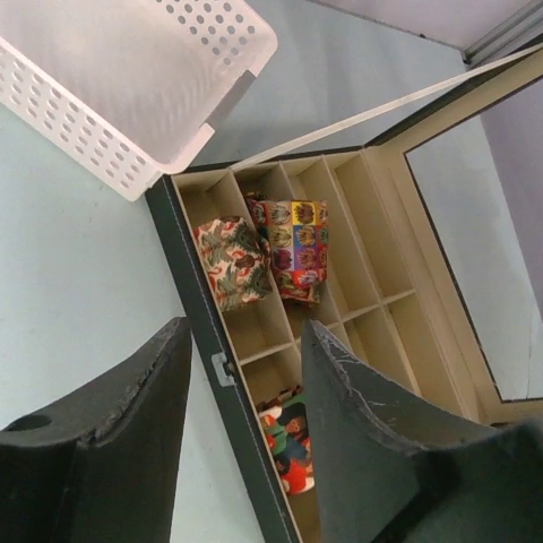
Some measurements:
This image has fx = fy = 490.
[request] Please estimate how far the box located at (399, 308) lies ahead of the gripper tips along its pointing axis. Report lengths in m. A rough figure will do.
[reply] The box located at (399, 308): 0.22 m.
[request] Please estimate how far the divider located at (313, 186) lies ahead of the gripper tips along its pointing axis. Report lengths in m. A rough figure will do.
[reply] The divider located at (313, 186): 0.31 m.
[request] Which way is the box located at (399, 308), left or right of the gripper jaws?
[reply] I'd say right.
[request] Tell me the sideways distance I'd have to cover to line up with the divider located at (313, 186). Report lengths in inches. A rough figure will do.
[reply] Something like 3 in to the right.
